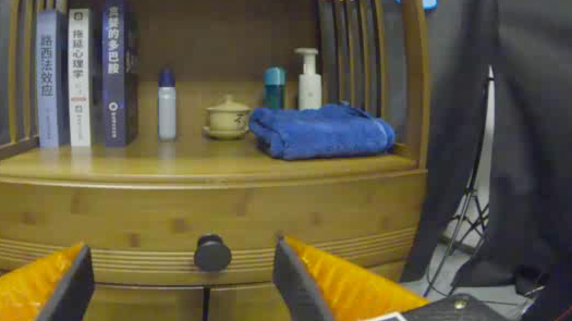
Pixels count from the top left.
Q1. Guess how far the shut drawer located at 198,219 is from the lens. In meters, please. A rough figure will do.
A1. Approximately 0.36 m.

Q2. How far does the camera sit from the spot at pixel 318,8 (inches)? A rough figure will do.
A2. That's 27 in.

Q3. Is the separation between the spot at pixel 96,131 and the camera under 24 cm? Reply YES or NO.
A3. NO.

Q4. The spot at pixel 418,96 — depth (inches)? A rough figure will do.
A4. Maybe 17 in.

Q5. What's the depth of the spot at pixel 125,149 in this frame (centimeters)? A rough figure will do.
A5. About 49 cm.

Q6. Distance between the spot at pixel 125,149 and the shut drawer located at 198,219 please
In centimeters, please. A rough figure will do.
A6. That's roughly 21 cm.

